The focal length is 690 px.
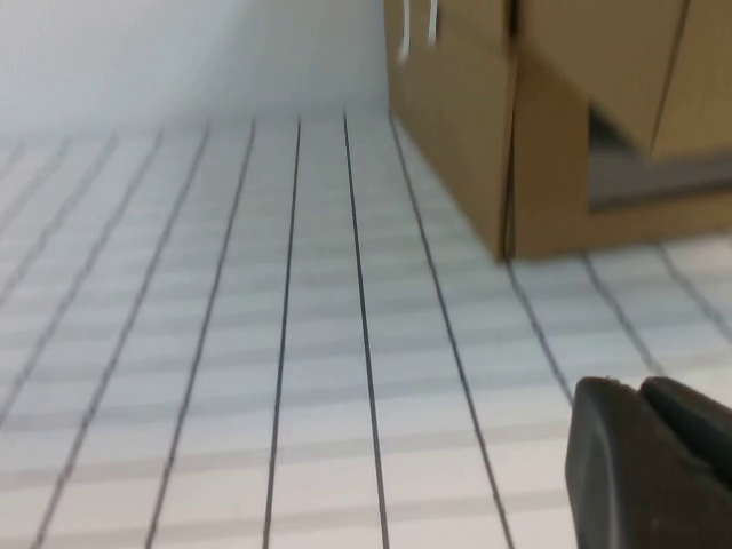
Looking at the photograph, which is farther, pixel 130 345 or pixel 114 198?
pixel 114 198

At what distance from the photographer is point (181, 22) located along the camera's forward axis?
2.289 feet

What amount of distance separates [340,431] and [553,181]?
0.20 m

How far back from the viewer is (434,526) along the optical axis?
283 mm

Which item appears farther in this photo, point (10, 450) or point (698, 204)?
point (698, 204)

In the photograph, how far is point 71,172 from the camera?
67.0cm

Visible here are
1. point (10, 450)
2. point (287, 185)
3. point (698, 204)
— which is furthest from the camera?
point (287, 185)

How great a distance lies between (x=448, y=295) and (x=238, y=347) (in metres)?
0.13

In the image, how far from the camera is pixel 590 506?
10.4cm

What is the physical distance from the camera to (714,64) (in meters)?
0.23

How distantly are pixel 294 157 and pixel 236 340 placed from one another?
0.938ft

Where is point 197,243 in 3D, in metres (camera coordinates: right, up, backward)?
(-0.127, 0.029, -0.519)

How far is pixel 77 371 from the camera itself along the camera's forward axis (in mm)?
397

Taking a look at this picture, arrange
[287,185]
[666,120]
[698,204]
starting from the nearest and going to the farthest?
1. [666,120]
2. [698,204]
3. [287,185]

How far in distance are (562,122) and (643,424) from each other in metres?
0.32

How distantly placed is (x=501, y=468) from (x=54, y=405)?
0.772 ft

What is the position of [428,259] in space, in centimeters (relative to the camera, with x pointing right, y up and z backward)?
(4.1, 1.5, -46.9)

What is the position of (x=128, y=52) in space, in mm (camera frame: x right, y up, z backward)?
(-243, 233, -712)

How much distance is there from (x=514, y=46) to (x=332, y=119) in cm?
38.1

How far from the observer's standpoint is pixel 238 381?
0.38 metres

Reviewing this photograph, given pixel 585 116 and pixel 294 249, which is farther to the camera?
pixel 294 249

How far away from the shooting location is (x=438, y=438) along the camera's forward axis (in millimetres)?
324

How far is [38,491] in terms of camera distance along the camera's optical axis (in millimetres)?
320
